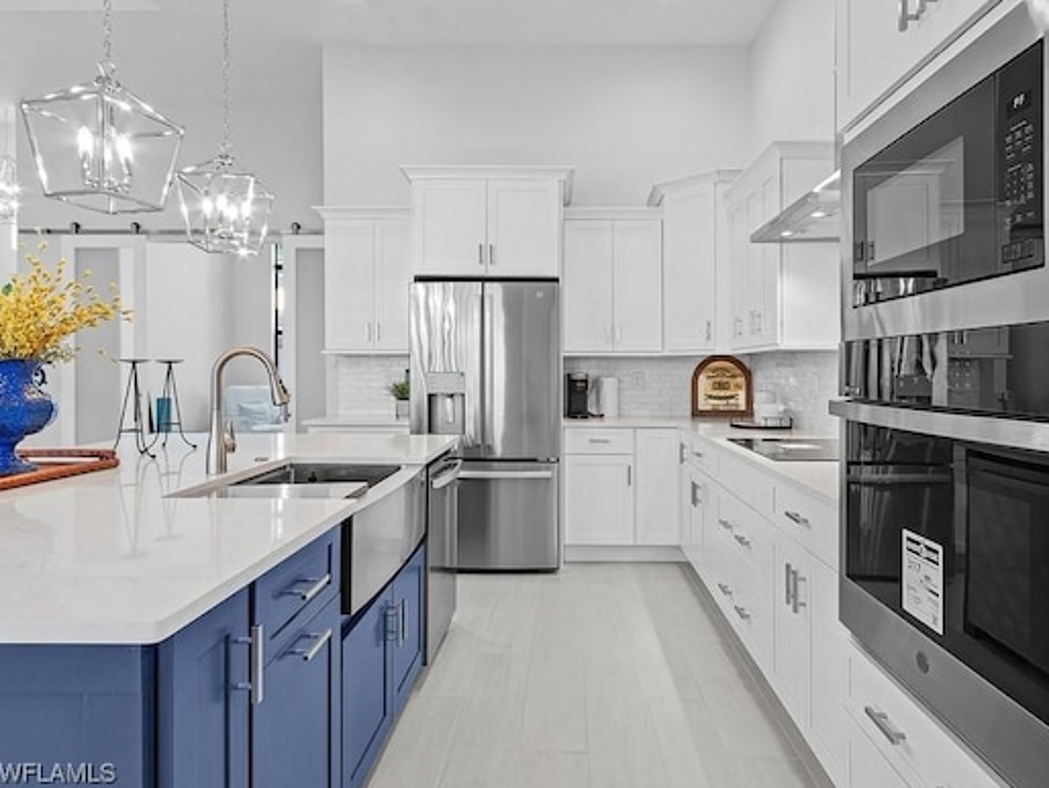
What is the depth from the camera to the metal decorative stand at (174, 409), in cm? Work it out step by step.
Opposite edges: (175, 358), (192, 449)
True size parallel to the image plane ~ 34.6 cm
Apparent size = sqrt((192 - 175)**2 + (449 - 358)**2) = 93 px
Focal length ~ 870 px
Depth = focal length * true size / apparent size = 870 * 34.6 / 93 = 323.7 cm
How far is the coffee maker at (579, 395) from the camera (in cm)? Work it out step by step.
Opposite edges: (577, 372), (577, 419)
True size parallel to the image plane ~ 31.1 cm
Apparent size = 419 - 372 = 47 px
Depth = focal length * true size / apparent size = 870 * 31.1 / 47 = 575.7 cm
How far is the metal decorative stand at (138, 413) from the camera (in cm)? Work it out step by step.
Opposite edges: (141, 357), (141, 455)
True size parallel to the image plane ~ 32.0 cm
Apparent size = 455 - 357 = 98 px
Depth = focal length * true size / apparent size = 870 * 32.0 / 98 = 284.1 cm
